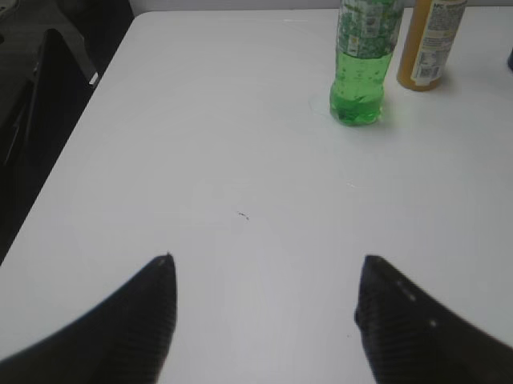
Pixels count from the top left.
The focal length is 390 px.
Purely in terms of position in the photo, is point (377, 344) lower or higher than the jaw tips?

lower

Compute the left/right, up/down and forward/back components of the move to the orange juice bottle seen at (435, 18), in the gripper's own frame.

right by 7.3 inches, then up by 3.4 inches, then forward by 14.1 inches

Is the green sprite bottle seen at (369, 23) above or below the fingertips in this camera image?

above

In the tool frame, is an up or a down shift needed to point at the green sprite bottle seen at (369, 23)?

up

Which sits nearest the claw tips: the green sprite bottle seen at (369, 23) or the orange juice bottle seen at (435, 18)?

green sprite bottle

